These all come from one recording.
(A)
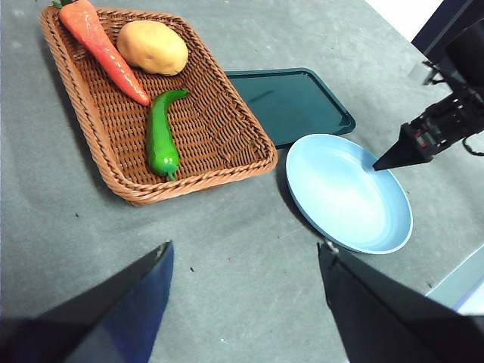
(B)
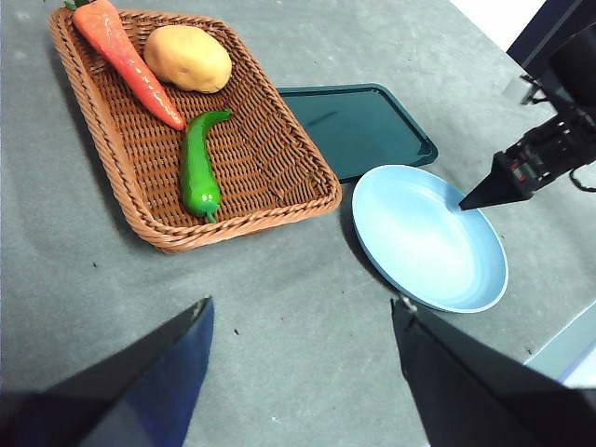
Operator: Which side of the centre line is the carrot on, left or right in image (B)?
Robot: left
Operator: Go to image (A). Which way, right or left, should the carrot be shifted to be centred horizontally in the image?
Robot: right
